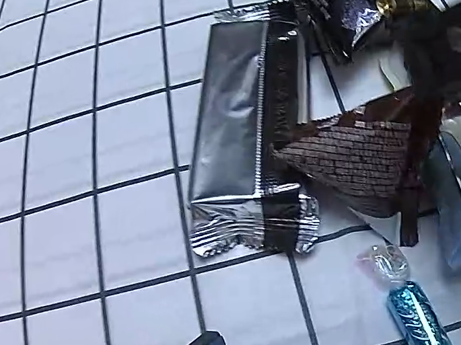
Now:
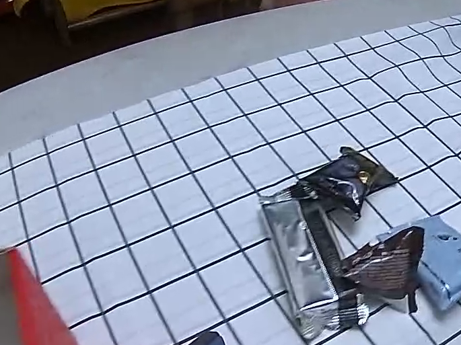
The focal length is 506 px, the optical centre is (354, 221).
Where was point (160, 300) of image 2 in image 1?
[33, 146]
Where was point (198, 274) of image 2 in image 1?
[93, 116]
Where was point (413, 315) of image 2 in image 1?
[404, 255]
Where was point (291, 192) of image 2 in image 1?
[271, 11]
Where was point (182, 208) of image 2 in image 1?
[123, 21]
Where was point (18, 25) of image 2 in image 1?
out of view
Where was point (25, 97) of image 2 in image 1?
out of view
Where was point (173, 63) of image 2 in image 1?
out of view
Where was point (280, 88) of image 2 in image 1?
out of view
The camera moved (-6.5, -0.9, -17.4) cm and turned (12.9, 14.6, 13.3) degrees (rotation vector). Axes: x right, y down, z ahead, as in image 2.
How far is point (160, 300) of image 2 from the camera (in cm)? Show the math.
Match in image 1: (33, 146)
Lens distortion: too large to triangulate
Depth by eye ~ 33.3 cm
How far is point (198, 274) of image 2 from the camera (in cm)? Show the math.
Match in image 1: (93, 116)
Lens distortion: too large to triangulate
Depth by eye ~ 35.3 cm
